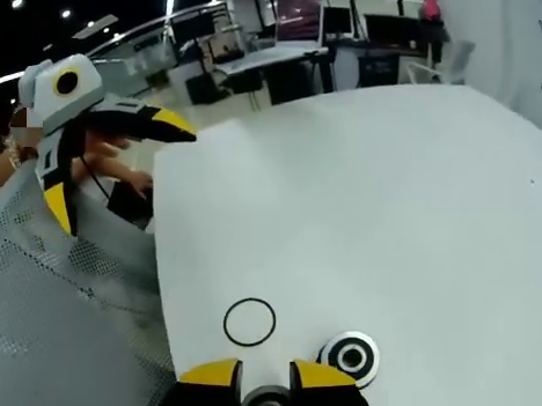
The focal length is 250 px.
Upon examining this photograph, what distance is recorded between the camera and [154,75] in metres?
4.241

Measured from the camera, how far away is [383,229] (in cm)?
22.9

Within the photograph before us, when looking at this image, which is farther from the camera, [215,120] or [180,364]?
[215,120]

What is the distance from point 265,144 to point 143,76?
5.335m

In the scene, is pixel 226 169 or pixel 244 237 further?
pixel 226 169

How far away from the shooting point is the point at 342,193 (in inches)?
10.99

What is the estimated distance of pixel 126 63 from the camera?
12.848ft

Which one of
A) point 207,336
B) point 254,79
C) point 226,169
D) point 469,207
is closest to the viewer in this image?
point 207,336

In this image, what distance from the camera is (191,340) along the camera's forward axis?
0.173m

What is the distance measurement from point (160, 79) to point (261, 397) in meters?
5.500

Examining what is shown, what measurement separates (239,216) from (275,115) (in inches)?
11.99

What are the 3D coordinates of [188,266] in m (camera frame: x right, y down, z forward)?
(-0.085, 0.064, 0.235)

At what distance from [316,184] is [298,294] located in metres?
0.148

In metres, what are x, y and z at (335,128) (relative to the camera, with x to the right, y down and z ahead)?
(0.112, -0.133, 0.409)

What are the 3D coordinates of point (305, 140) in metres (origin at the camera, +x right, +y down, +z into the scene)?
(0.055, -0.103, 0.389)

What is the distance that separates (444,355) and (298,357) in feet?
0.387

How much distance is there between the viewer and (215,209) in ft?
0.966

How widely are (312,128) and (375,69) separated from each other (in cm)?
185.1

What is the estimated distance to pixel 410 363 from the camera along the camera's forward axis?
0.129 metres

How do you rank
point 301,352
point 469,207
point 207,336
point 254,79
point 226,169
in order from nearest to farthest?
point 301,352 < point 207,336 < point 469,207 < point 226,169 < point 254,79

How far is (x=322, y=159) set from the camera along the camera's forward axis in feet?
1.114

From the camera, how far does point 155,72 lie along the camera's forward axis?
4210 millimetres

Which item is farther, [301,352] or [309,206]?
[309,206]
